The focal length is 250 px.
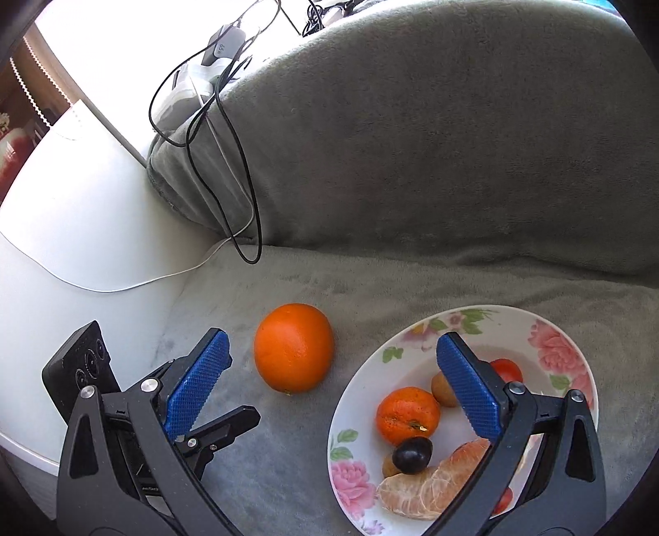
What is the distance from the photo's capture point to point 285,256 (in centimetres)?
30.5

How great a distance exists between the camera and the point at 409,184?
0.17 meters

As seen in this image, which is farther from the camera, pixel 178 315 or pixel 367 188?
pixel 178 315

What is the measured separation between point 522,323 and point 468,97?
0.14 meters

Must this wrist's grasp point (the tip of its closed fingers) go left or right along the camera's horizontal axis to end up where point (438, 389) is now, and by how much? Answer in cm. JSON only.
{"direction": "right", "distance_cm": 6.5}

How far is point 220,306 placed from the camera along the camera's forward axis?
0.32 metres

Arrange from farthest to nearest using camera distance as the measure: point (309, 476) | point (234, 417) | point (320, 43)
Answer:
point (309, 476)
point (234, 417)
point (320, 43)

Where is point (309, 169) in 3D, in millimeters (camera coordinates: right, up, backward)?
(-18, 75, -199)

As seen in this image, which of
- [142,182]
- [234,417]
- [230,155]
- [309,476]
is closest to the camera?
[234,417]

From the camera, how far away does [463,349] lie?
0.09 metres

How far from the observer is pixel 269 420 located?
0.20 m

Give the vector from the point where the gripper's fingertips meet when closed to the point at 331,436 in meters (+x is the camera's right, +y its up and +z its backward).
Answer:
(-0.001, -0.079, -0.010)

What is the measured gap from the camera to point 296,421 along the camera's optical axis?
18.5 centimetres

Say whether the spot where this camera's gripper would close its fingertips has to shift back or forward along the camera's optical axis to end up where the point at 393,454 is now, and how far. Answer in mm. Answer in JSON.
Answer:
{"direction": "back", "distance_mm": 25}

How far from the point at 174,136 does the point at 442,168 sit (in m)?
0.27

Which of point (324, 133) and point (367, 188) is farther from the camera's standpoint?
point (367, 188)

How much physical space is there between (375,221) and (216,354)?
179 mm

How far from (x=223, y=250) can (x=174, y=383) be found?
35.0 cm

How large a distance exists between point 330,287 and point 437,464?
183 millimetres

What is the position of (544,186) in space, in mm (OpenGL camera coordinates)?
(136, 47, -114)

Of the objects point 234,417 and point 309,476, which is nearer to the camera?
point 234,417

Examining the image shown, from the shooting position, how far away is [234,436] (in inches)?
4.86

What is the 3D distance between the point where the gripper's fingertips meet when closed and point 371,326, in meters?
0.08

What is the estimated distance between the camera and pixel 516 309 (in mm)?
126

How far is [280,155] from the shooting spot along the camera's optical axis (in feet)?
0.64

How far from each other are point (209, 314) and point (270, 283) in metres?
0.12

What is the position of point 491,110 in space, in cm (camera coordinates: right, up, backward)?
(8.4, 7.9, -9.6)
